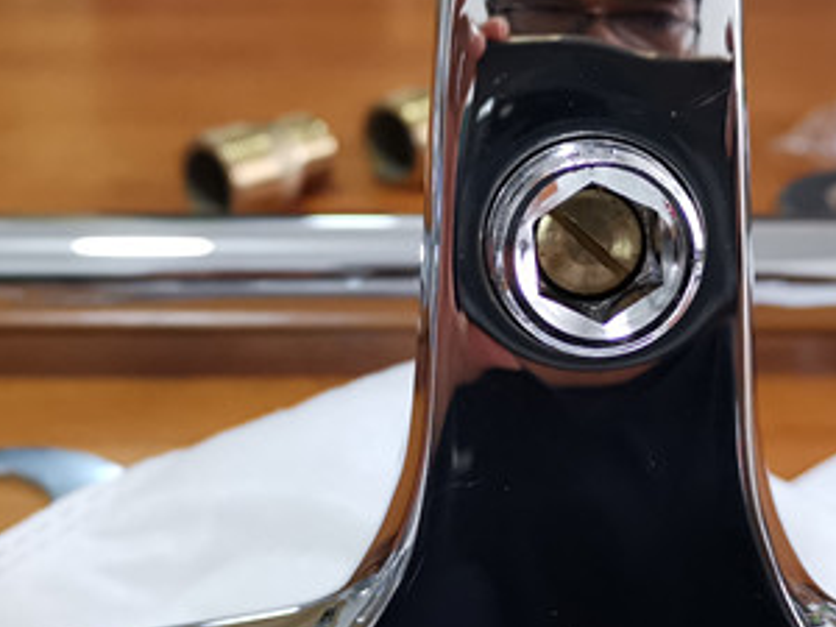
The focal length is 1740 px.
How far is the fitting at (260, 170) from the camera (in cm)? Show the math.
Opposite edges: (182, 176), (337, 153)
Actual size ≈ 4.5 cm
Size in pixels = √((337 - 182)² + (176 - 153)²) = 157 px
Distance from the camera = focal length × actual size / size in pixels = 1740 × 4.5 / 157 = 49.9 cm
